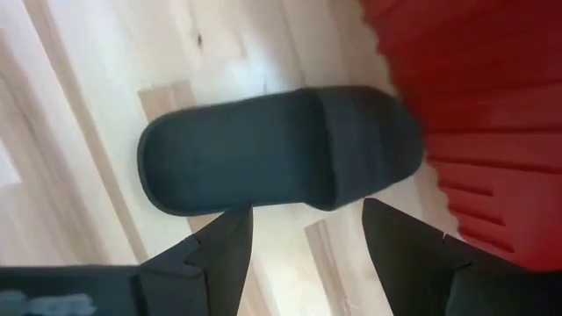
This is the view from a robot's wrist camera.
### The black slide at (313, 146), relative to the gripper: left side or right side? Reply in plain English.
Relative to the gripper, the black slide at (313, 146) is on the right.

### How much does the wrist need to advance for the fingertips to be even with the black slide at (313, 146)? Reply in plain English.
The forward distance from the fingertips along the tool axis to the black slide at (313, 146) is 8.9 cm.

